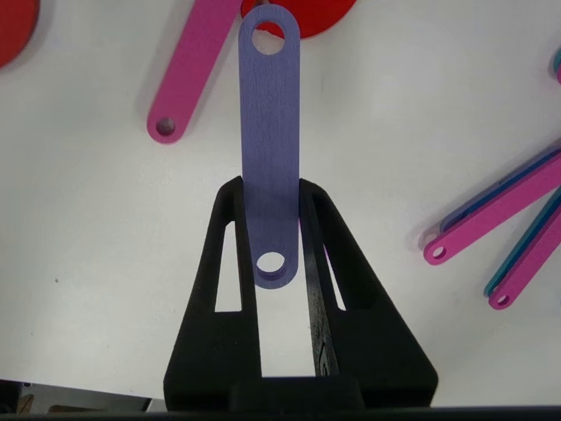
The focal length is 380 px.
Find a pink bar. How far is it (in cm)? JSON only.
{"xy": [190, 69], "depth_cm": 16.8}
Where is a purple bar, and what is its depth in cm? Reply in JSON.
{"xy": [269, 147], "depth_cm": 11.9}
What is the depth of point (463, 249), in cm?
26.0
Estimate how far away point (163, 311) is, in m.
0.232
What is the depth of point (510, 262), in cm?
27.2
